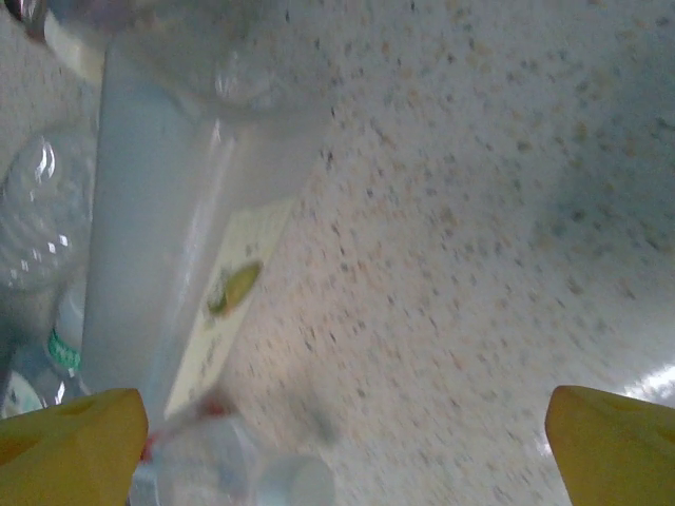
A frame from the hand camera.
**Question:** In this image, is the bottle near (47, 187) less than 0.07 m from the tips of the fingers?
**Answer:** no

